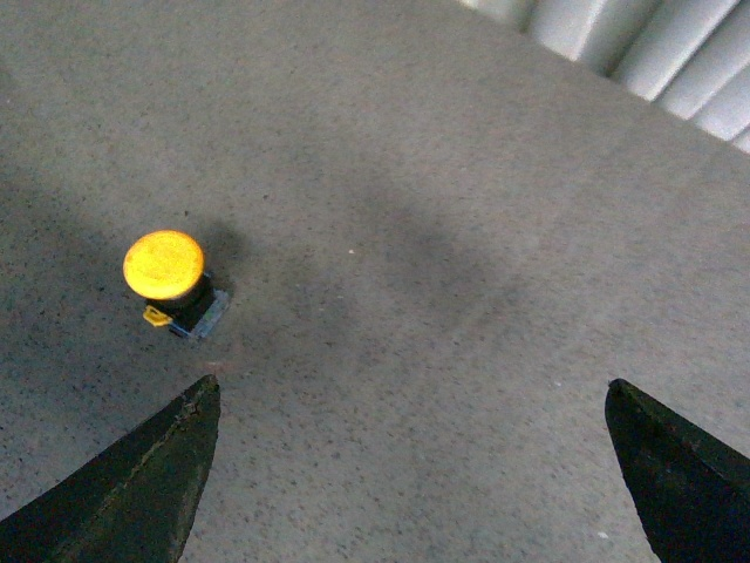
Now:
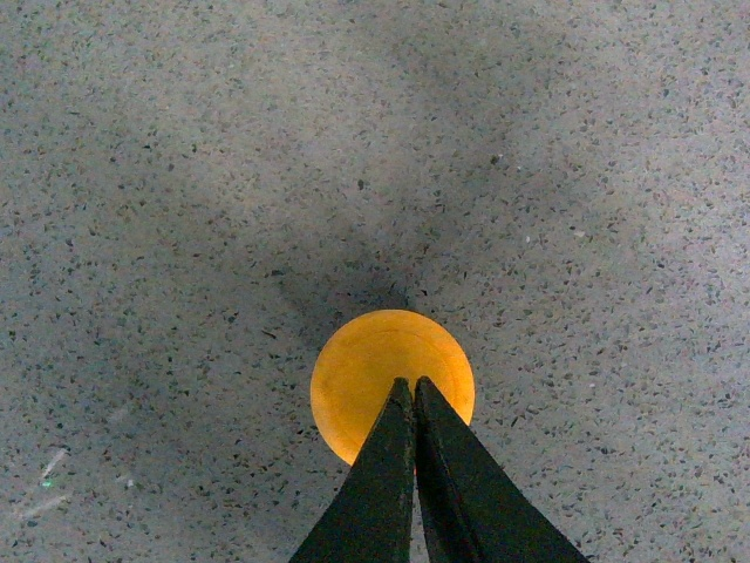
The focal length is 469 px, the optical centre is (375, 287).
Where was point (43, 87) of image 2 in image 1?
out of view
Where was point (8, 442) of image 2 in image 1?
out of view
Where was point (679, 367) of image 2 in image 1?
[378, 307]
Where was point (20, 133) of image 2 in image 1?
out of view
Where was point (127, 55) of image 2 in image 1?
[51, 149]
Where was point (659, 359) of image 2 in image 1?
[366, 303]
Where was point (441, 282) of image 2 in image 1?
[237, 266]
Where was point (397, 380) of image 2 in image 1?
on the gripper
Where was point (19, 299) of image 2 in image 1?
out of view
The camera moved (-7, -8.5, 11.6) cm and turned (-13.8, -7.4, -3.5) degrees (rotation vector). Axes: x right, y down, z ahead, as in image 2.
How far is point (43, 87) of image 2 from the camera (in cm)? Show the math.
Same point in image 1: out of view, so can't triangulate
Depth by eye ≈ 18.6 cm
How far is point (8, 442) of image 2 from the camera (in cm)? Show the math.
Same point in image 1: out of view, so can't triangulate
Depth by eye ≈ 16.3 cm
